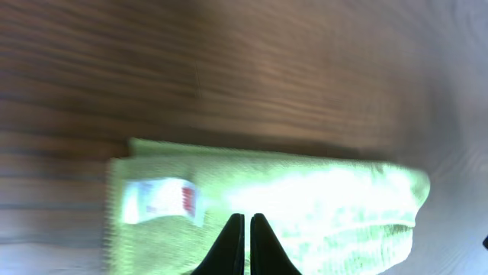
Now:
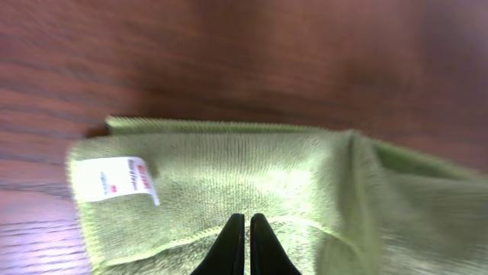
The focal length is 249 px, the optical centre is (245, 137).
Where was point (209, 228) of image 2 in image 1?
hidden
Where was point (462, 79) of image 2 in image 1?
[404, 101]
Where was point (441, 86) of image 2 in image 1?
[391, 107]
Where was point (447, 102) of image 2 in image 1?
[395, 121]
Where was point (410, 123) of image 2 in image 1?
[370, 140]
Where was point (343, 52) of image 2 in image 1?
[321, 80]
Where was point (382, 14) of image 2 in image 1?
[349, 47]
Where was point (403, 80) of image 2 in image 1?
[365, 103]
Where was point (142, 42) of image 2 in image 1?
[146, 72]
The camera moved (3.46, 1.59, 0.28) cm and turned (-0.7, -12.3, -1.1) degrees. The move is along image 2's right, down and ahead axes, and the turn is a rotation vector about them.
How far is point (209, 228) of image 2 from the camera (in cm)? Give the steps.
Same point in image 1: hidden, so can't triangulate
Depth ≈ 15.9 cm
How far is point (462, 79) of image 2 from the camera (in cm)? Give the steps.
Same point in image 1: (404, 101)
Lens distortion: small
Without the rotation = (404, 101) rotated by (0.7, 12.3, 1.1) degrees = (494, 95)
Disparity in x = 494 - 462 = 32 px
Pixels from centre = 494 - 245 = 249 px
Depth = (focal length × move right - pixels from centre × move ahead) / disparity = (249 × 3.46 - 249 × 0.28) / 32 = (861.54 - 69.72) / 32 = 791.82 / 32 = 24.7 cm
